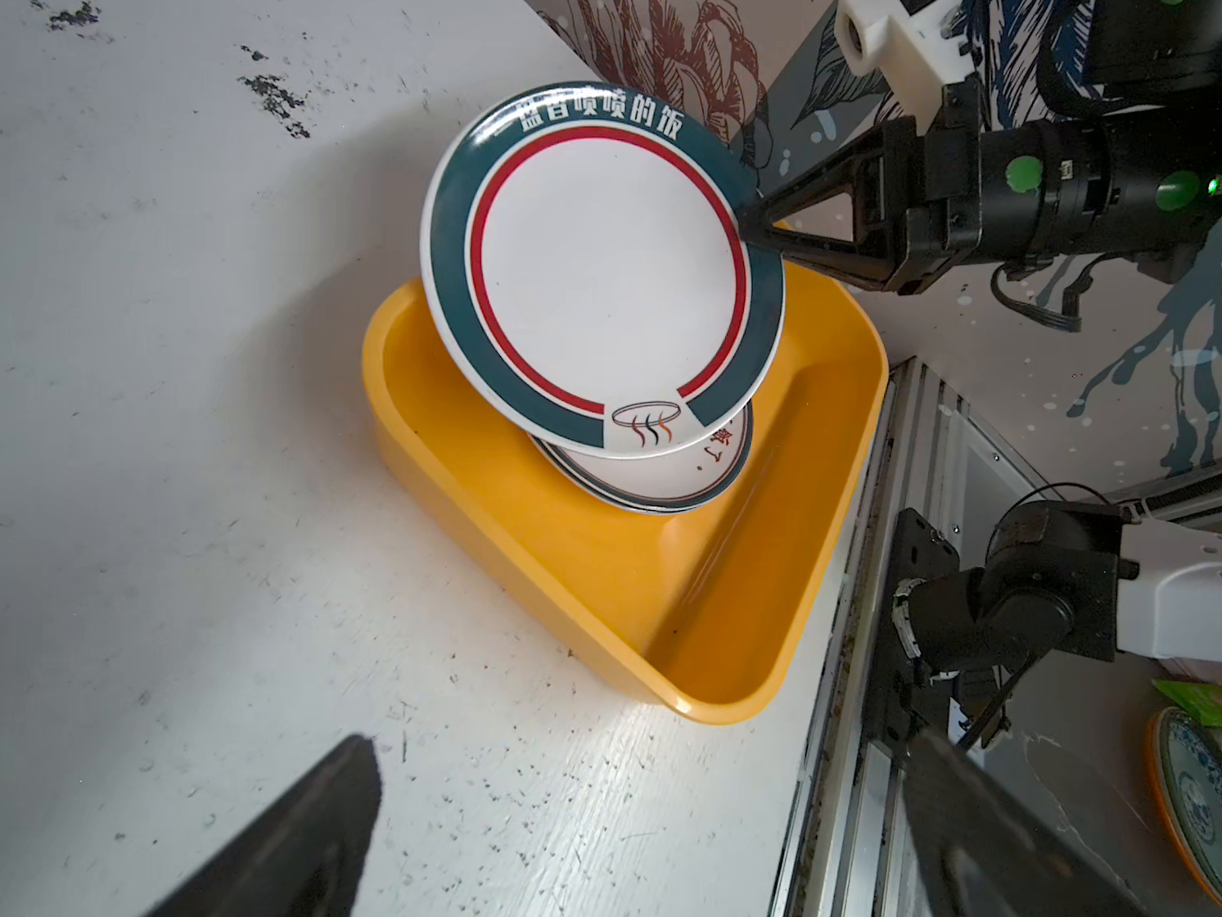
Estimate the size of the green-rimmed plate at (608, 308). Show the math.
Actual size ~ 17.9 cm
Edges: (540, 88), (660, 453)
Apparent size = sqrt((660 - 540)**2 + (453 - 88)**2) = 384 px
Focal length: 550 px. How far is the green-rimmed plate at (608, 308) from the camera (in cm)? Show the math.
Depth = focal length * actual size / apparent size = 550 * 17.9 / 384 = 25.6 cm
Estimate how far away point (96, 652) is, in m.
0.203
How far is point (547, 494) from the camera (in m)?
0.322
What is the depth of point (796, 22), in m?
0.483
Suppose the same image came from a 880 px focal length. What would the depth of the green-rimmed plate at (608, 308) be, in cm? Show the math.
Depth = focal length * actual size / apparent size = 880 * 17.9 / 384 = 41.0 cm
